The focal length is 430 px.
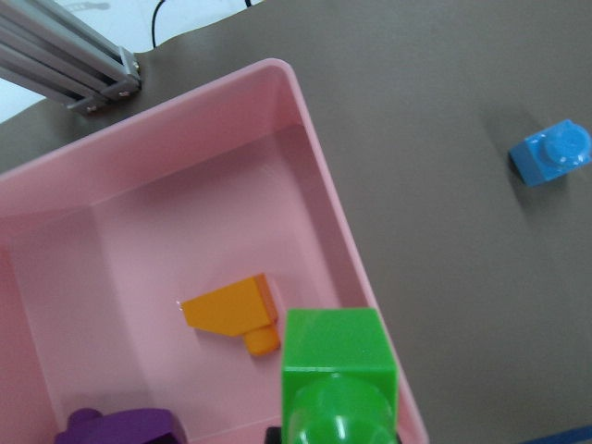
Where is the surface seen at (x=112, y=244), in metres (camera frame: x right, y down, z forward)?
(-0.165, 0.021, 0.382)

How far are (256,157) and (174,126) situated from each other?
85 mm

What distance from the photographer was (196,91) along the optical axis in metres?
0.26

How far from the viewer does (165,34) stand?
1.637ft

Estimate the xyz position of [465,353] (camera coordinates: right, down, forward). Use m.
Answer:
(0.128, 0.101, 0.324)

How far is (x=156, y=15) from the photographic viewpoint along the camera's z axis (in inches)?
19.79

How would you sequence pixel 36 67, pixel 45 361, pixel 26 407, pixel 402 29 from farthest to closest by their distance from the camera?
pixel 45 361, pixel 26 407, pixel 402 29, pixel 36 67

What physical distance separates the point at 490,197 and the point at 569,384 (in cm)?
14.7

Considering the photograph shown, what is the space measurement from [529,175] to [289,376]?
25.4 centimetres

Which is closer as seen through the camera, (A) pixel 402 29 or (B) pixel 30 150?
(A) pixel 402 29

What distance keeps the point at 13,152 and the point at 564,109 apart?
0.48 meters

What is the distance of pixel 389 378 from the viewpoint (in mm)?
131

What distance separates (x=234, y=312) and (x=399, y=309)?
0.418 feet

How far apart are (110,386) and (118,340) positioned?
0.134 ft

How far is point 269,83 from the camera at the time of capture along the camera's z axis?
276 millimetres

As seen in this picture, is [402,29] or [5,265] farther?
[5,265]

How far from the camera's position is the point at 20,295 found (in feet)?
1.31

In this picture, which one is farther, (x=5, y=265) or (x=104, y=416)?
(x=5, y=265)

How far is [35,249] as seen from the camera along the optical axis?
39.7cm

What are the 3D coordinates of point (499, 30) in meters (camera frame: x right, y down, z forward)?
(0.156, -0.146, 0.329)

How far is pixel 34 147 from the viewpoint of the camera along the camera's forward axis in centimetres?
40.2

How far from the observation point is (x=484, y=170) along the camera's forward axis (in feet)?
1.07

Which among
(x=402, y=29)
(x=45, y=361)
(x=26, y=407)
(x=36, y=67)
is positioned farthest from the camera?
(x=45, y=361)
